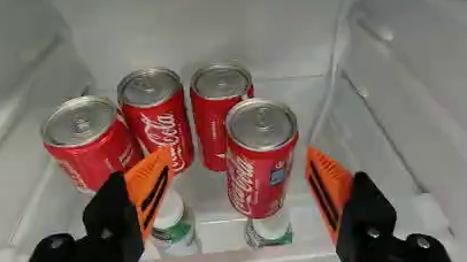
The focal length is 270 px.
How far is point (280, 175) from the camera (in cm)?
21.0
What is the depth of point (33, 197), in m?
0.273
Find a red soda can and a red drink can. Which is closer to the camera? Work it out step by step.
Red soda can: pixel (219, 85), depth ~ 23.9 cm
Red drink can: pixel (259, 124), depth ~ 20.5 cm
Comparison: 20.5 < 23.9
Closer: red drink can
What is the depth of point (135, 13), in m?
0.353
